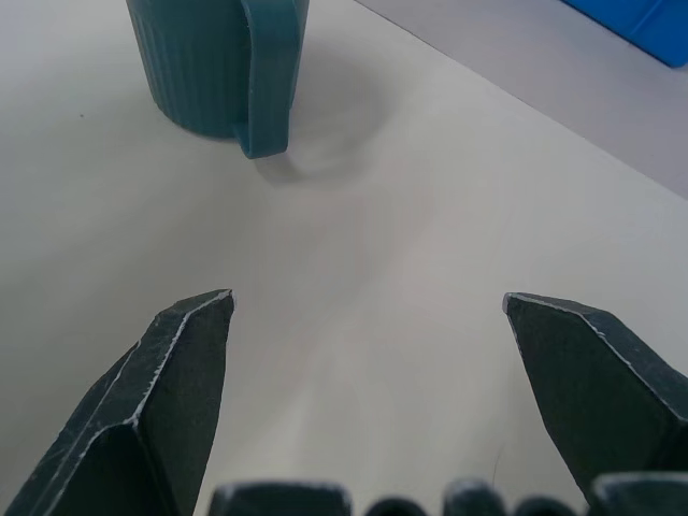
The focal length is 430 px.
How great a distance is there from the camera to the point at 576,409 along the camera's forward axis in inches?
2.94

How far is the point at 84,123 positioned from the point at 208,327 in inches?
6.76

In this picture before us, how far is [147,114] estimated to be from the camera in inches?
8.33

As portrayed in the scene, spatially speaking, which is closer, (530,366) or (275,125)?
(530,366)

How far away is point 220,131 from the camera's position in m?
0.20

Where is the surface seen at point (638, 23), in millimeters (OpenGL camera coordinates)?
(230, 180, -322)

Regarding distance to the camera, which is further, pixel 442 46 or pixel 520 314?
pixel 442 46

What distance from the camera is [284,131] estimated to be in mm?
182

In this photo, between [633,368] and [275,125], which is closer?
[633,368]

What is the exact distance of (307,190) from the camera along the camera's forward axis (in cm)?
20.4

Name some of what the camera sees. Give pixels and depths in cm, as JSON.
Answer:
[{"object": "mug", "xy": [220, 63], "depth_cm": 16.9}]

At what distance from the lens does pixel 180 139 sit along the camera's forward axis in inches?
8.18

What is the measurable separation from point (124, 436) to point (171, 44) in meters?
0.16

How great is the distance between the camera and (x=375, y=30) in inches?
11.24

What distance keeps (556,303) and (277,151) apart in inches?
5.44

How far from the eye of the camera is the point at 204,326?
8.1cm

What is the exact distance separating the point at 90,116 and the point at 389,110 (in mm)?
157

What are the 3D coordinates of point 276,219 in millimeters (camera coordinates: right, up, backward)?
(-28, 17, -192)
